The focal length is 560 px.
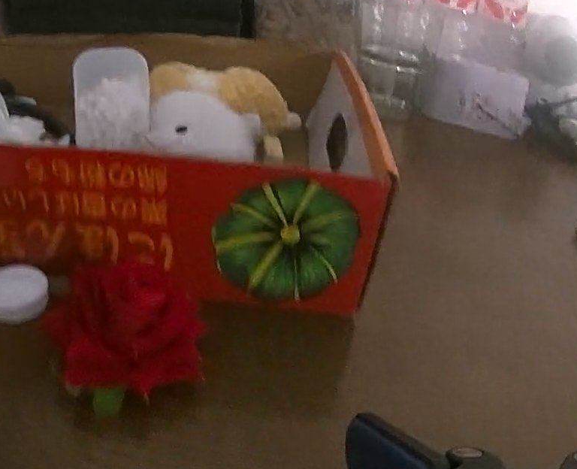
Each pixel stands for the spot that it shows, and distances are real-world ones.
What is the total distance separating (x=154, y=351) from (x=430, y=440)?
4.32 inches

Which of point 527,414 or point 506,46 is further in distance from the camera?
point 506,46

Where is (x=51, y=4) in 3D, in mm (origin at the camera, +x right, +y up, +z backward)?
(-242, 256, -528)

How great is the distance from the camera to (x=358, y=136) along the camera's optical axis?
0.28 metres

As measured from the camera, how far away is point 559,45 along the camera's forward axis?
0.55 meters

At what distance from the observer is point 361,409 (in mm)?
208

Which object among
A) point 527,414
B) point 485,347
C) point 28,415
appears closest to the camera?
point 28,415

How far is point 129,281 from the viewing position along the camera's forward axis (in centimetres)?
19.2

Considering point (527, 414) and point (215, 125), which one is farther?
point (215, 125)

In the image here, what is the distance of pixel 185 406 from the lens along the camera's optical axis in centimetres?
19.5

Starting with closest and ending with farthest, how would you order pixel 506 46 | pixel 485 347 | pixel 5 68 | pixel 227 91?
1. pixel 485 347
2. pixel 227 91
3. pixel 5 68
4. pixel 506 46

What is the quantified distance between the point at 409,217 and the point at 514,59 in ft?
1.16

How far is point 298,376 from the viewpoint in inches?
8.58

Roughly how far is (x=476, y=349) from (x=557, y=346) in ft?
0.17

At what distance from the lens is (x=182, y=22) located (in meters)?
0.53

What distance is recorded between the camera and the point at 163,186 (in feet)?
0.70

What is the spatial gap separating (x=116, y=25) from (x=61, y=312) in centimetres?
43.4

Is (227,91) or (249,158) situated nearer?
(249,158)

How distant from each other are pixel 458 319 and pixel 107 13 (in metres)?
0.46

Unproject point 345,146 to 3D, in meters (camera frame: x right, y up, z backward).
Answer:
(0.032, 0.048, -0.305)

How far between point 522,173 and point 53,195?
0.39m

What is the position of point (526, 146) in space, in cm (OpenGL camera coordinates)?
(24.3, 9.1, -52.4)

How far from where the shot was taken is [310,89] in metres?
0.42
